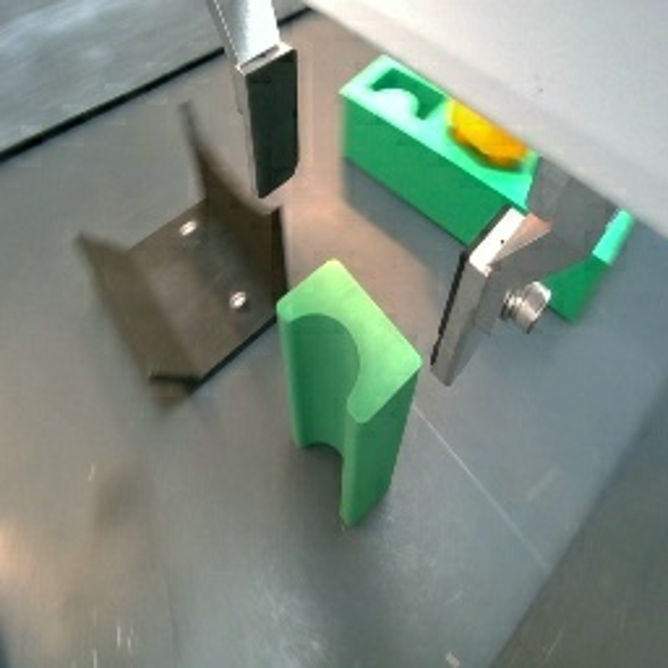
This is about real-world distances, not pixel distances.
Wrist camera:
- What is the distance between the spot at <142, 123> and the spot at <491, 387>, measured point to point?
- ~386 millimetres
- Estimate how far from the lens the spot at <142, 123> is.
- Roughly 420 millimetres.
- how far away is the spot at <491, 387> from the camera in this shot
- 279 millimetres.
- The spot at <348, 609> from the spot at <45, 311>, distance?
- The distance is about 275 millimetres.
